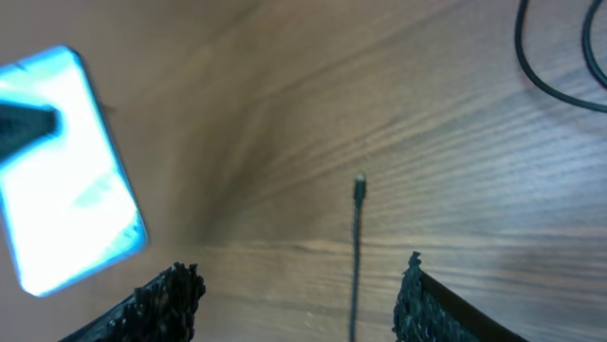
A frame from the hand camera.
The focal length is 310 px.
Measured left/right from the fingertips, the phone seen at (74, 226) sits 14.4 centimeters to the left.
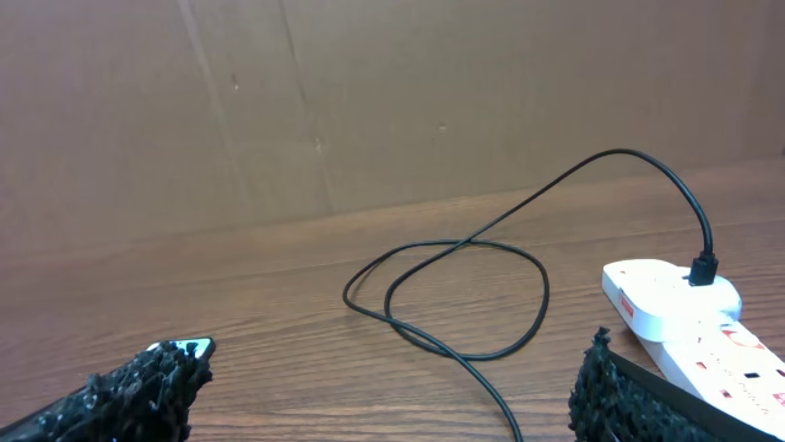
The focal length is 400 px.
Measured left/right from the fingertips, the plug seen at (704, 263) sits 21.6 centimeters to the right.
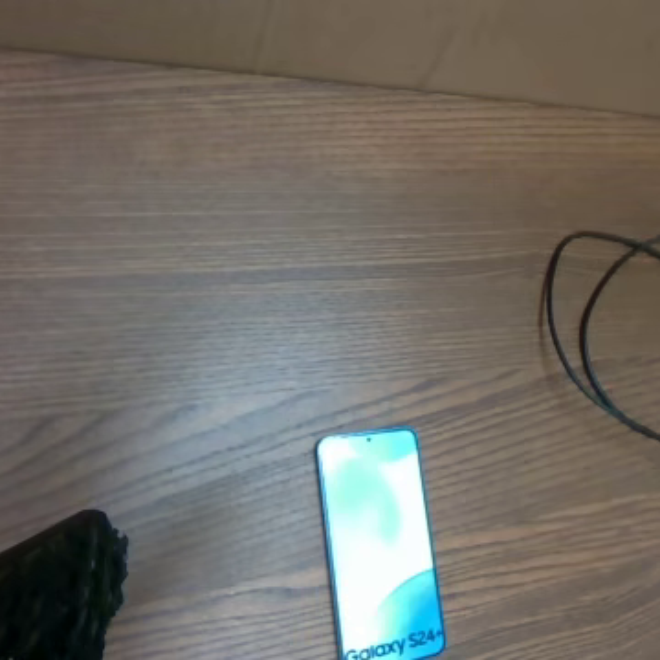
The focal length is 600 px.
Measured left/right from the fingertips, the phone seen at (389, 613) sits 1.3 centimeters to the left.
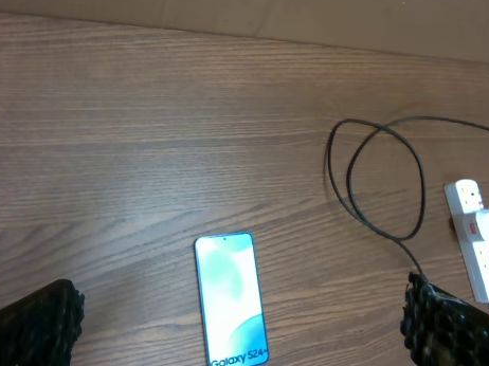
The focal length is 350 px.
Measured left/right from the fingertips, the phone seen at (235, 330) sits 1.3 centimeters to the left.
